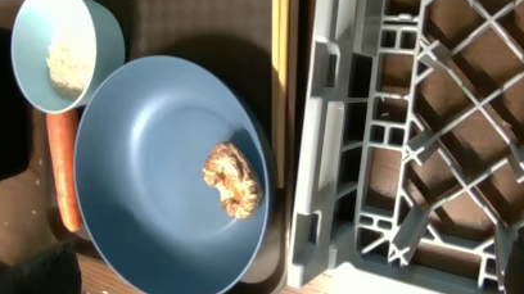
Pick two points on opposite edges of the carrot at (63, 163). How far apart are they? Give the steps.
Actual span ~ 12.3 cm
Endpoints: (62, 113), (66, 228)
Apparent span = sqrt((66 - 62)**2 + (228 - 113)**2) = 115 px
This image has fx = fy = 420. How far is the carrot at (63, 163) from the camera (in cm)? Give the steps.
Distance = focal length * actual span / apparent span = 420 * 12.3 / 115 = 44.9 cm
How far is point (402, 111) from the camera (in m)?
0.294
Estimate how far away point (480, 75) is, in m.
0.275
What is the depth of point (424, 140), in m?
0.282
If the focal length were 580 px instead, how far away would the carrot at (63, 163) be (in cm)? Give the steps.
Distance = focal length * actual span / apparent span = 580 * 12.3 / 115 = 62.0 cm
